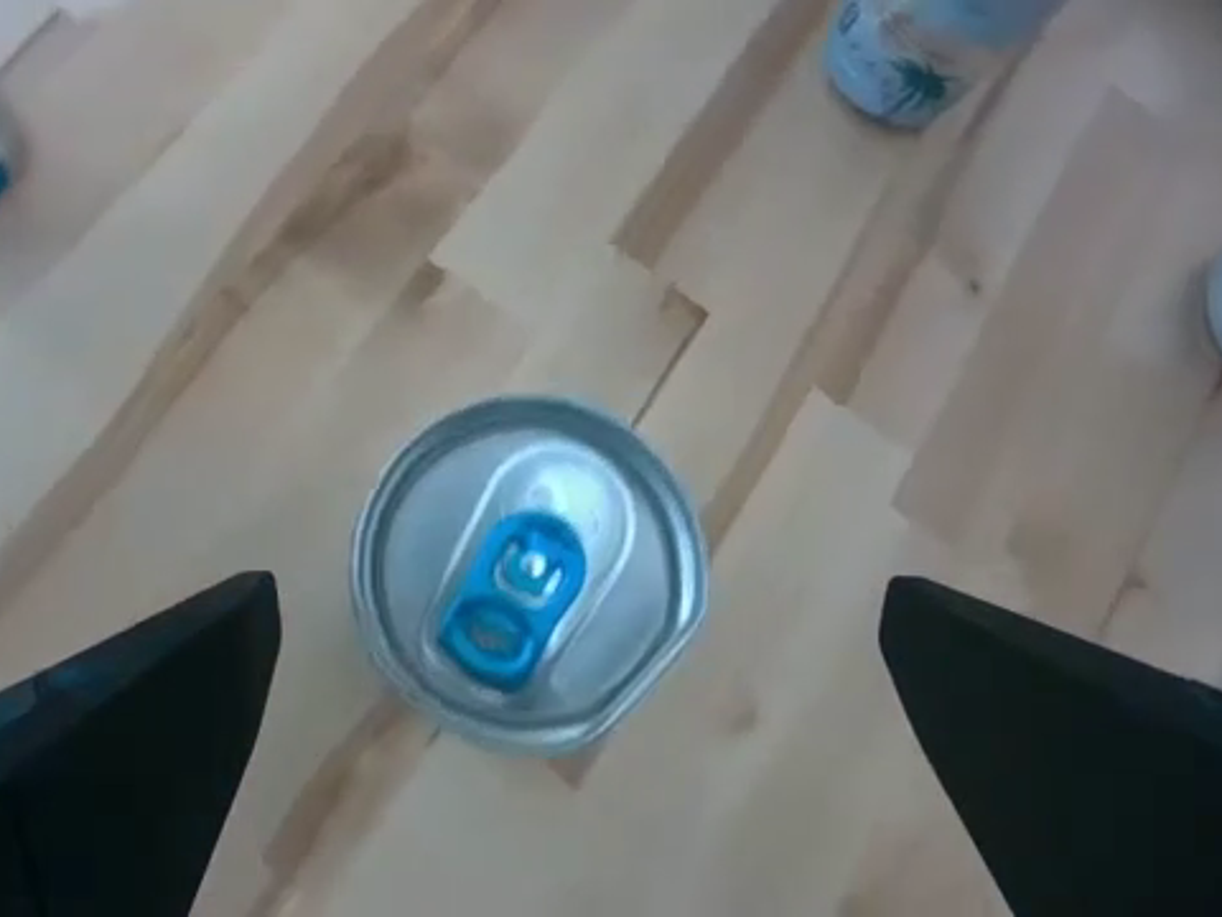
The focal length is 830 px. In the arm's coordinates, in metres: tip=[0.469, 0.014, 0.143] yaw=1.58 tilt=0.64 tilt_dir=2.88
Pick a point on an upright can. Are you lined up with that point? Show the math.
Upright can: pixel (528, 571)
Where the gripper would land if lowered vertically: (571, 615)
Error right in the image ≈ -0.006 m
Error up in the image ≈ 0.005 m
Image right, in the arm's axes = (cos(yaw), sin(yaw)) = (cos(1.58), sin(1.58)) = (-0.009, 1.000)
Image up, in the arm's axes = (-sin(yaw), cos(yaw)) = (-1.000, -0.009)
Move = error right × image right + error up × image up = -0.006 × (-0.009, 1.000) + 0.005 × (-1.000, -0.009) = (-0.005, -0.006) m
Target = tip + move = (0.469, 0.014) + (-0.005, -0.006) = (0.464, 0.008) m
Length of the move = √((-0.005)² + (-0.006)²) = 0.008 m
Lined up (within 0.02 m)? 0.008 < 0.02, so yes
